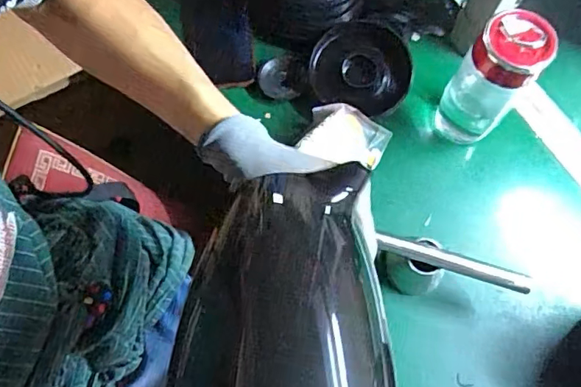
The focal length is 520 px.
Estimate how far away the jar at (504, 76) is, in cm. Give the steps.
Endpoints: (541, 16), (440, 136)
Physical size ≈ 16.7 cm
Apparent size = √((541 - 440)² + (136 - 16)²) = 157 px
Distance = focal length × physical size / apparent size = 520 × 16.7 / 157 = 55.3 cm
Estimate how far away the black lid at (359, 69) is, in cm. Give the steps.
Endpoints: (306, 69), (413, 69)
Physical size ≈ 12.7 cm
Apparent size = 413 - 306 = 107 px
Distance = focal length × physical size / apparent size = 520 × 12.7 / 107 = 61.7 cm
